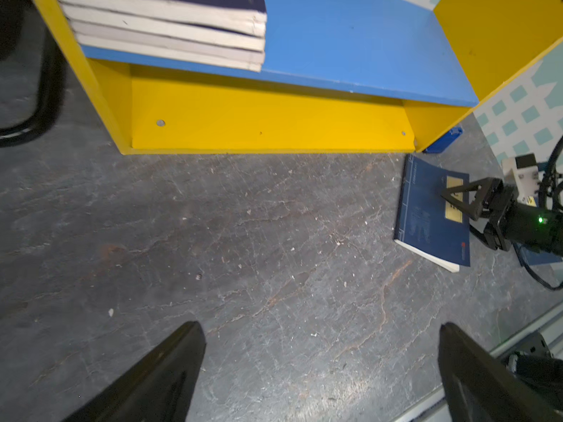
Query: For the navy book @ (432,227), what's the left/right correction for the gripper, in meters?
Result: right by 0.207 meters
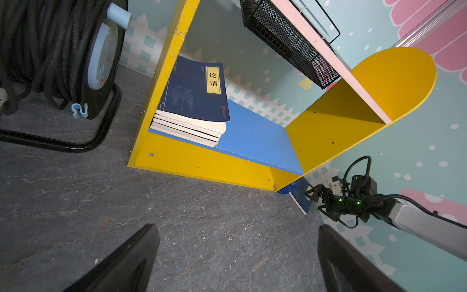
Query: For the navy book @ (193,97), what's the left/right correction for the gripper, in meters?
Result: left by 0.083 meters
